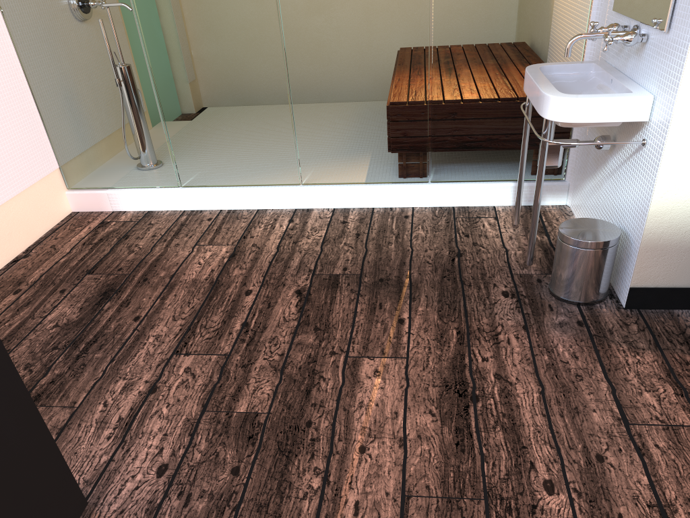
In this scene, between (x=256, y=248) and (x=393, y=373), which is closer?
(x=393, y=373)

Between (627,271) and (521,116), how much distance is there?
1.05 meters

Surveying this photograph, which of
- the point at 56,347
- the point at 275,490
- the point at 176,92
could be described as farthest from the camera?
the point at 176,92

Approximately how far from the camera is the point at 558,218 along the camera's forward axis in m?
2.97

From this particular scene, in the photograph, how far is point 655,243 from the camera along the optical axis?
208cm

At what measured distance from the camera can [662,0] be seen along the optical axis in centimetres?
188

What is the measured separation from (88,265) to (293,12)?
1528mm

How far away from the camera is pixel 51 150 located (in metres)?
3.26

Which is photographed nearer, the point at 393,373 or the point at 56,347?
the point at 393,373

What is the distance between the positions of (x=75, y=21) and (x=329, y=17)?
1.23 m

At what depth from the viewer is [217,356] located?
84.7 inches

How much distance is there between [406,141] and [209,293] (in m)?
1.27

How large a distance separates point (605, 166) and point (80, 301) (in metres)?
2.29

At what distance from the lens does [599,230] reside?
7.21 feet

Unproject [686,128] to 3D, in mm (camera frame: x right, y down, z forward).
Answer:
(1060, -478, 1851)

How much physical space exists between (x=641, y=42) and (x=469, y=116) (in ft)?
3.09

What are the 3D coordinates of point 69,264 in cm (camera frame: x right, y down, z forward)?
(-132, -9, 286)

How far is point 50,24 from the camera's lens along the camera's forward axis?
9.53ft

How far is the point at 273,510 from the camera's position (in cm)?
157

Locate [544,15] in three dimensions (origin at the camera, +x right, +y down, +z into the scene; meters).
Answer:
(0.89, -1.19, 2.66)

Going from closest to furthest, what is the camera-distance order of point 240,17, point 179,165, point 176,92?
point 240,17, point 176,92, point 179,165

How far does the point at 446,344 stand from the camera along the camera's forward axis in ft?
6.97

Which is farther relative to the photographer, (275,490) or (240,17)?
(240,17)
